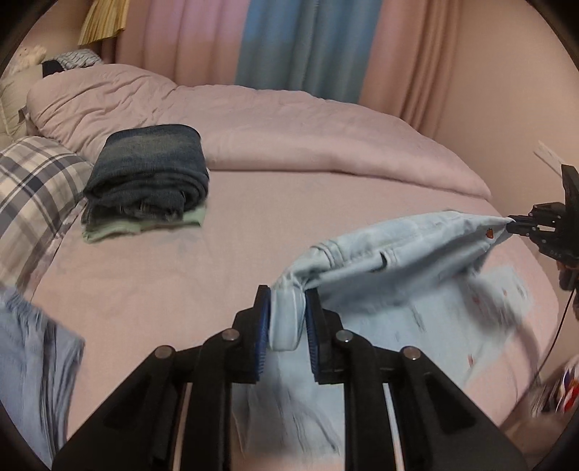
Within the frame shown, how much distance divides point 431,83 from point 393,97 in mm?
334

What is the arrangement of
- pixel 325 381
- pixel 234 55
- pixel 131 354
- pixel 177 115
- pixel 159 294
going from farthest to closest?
pixel 234 55 > pixel 177 115 > pixel 159 294 > pixel 131 354 > pixel 325 381

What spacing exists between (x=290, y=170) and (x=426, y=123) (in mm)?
1378

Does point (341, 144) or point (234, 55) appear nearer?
point (341, 144)

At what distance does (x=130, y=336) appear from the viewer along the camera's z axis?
0.184 metres

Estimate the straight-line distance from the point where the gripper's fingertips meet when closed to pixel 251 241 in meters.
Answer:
0.216

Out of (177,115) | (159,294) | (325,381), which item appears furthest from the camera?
(177,115)

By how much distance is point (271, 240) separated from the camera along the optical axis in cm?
34.4

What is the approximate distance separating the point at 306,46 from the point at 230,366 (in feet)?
4.421

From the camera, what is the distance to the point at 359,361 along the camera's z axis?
0.208 ft

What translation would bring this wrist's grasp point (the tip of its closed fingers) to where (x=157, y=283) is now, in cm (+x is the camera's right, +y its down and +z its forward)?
(-17.0, 2.4, 11.6)

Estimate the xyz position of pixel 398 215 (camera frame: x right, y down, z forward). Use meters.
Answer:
(0.249, -0.050, 0.465)

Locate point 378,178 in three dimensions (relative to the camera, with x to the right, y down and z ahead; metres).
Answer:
(0.256, -0.170, 0.590)

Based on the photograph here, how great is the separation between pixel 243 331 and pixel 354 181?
0.533 meters

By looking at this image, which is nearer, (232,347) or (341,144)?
(232,347)

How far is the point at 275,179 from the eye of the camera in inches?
19.18

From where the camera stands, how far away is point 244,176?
0.480m

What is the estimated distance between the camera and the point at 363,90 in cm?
114.0

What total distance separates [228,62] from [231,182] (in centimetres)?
94.6

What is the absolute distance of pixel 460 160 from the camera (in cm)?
84.8

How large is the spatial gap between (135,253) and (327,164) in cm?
46.6

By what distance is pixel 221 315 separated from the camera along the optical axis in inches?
9.30

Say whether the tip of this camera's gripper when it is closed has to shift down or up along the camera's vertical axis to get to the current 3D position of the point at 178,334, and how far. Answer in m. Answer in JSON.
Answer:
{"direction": "down", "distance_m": 0.072}

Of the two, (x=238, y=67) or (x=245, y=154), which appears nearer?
(x=245, y=154)

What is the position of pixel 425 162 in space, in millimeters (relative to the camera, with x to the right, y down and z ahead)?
(455, -253, 615)

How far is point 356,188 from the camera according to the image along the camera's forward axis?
1.697 feet

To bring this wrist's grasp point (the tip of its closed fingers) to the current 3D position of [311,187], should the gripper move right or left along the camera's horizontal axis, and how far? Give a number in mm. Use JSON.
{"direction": "right", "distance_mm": 49}
